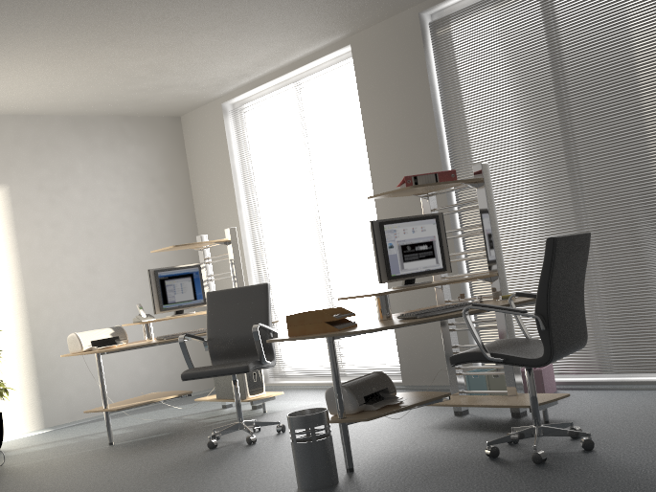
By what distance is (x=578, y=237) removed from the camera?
410 centimetres

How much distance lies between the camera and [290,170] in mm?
8241

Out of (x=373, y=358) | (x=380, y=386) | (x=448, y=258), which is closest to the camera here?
(x=380, y=386)

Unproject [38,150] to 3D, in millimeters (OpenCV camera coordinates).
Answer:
(-2771, -912, 8258)

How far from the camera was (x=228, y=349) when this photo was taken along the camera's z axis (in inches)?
240

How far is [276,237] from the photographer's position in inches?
335

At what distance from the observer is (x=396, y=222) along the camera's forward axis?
16.5 ft

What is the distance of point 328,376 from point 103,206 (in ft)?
9.40

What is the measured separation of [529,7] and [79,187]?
476 cm

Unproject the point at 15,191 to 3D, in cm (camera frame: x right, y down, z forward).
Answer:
(-292, -50, 806)

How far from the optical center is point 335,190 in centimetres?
763

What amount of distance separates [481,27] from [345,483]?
11.8 ft

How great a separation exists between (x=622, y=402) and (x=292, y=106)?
4.24m

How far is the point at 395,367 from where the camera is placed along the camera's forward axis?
289 inches

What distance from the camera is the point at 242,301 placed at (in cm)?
614

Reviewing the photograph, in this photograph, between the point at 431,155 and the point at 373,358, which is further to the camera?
the point at 373,358

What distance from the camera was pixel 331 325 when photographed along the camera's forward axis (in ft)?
14.6

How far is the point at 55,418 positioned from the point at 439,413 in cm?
409

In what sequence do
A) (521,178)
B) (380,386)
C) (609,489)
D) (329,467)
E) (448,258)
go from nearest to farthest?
1. (609,489)
2. (329,467)
3. (380,386)
4. (448,258)
5. (521,178)

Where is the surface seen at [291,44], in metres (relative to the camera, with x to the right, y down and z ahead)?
(-0.30, -1.68, 7.15)

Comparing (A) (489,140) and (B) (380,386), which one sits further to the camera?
(A) (489,140)

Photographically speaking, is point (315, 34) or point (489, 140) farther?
point (315, 34)

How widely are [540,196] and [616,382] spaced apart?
54.1 inches
